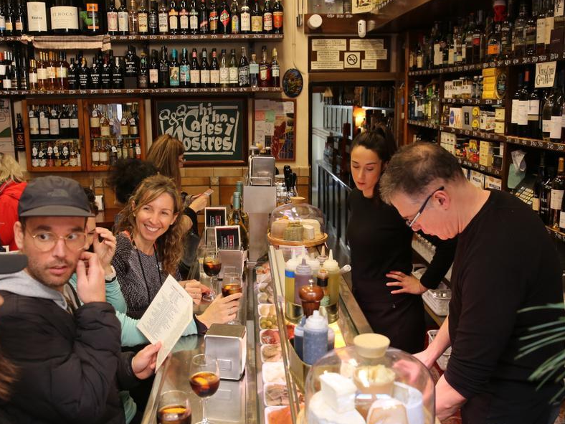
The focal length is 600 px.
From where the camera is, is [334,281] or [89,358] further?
[334,281]

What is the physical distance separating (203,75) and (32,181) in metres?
4.31

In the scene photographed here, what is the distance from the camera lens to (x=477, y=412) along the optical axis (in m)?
2.01

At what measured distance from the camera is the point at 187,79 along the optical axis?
614 cm

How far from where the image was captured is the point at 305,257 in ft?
8.52

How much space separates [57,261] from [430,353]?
1411 mm

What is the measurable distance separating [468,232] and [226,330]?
35.2 inches

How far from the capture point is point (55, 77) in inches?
241

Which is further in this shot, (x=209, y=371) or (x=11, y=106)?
(x=11, y=106)

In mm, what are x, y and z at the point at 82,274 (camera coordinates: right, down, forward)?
(-635, 198, 1898)

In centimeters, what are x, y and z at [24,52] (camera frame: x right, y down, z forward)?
(-269, -166, 620)

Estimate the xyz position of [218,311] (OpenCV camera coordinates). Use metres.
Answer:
(-0.28, 0.42, 2.57)

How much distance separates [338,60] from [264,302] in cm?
422

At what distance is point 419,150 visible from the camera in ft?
6.47

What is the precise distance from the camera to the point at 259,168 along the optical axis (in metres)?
4.66

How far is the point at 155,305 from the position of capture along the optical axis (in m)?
2.25

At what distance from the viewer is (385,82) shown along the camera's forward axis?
6.63m

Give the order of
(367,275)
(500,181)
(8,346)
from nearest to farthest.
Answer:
(8,346), (367,275), (500,181)

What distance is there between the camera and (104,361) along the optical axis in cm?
174

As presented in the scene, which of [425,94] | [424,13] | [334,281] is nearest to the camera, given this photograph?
[334,281]

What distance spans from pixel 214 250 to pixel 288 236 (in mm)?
468

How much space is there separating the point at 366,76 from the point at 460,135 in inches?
69.7
